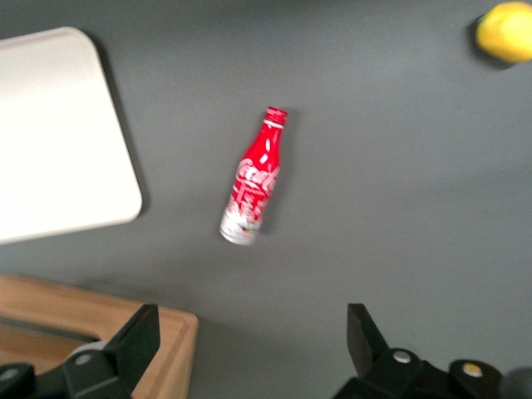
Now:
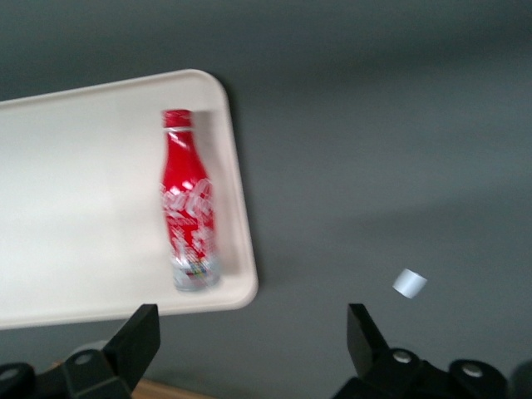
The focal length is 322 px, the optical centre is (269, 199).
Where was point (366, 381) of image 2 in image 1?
on the gripper
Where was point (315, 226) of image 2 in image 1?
[184, 153]
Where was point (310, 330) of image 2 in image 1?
[192, 239]
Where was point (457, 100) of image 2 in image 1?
[280, 43]
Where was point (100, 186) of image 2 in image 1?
[10, 129]
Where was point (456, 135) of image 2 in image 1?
[283, 72]
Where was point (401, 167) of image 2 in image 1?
[243, 101]
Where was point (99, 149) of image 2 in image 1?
[5, 97]
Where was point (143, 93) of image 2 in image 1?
[33, 49]
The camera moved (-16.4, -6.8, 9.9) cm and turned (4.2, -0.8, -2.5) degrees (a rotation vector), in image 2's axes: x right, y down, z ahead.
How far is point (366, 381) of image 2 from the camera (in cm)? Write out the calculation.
Same point in image 1: it moves with the camera, so can't triangulate
Depth by eye ≈ 8.2 cm
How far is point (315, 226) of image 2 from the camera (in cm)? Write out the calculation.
Same point in image 1: (184, 153)
Lens distortion: small
Corrected for the turn = (184, 153) rotated by (-4.2, 0.8, 2.5) degrees = (191, 173)
Shift in x = 191 − 315 = -124 px
Pixels from centre = 191 − 269 = -78 px
Depth = (focal length × move right − pixels from centre × move ahead) ÷ shift = (322 × (-16.4) − (-78) × 9.9) ÷ (-124) = (-5280.8 − (-772.2)) ÷ (-124) = -4508.6 ÷ (-124) = 36.4 cm
